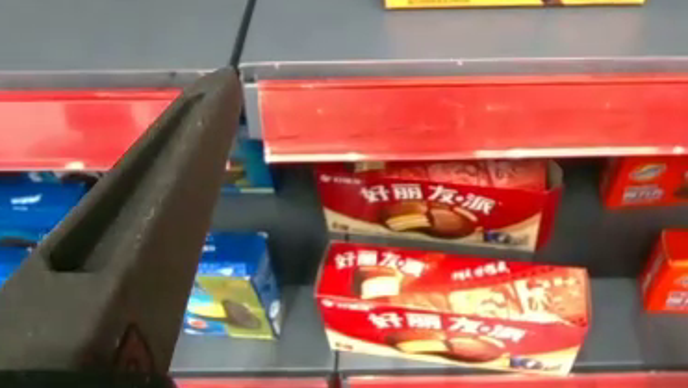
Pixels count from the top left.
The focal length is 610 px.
- What's the physical length of the orange-brown box at 421,305?
- 234 mm
- Give me the depth of the orange-brown box at 421,305.
- 518 mm
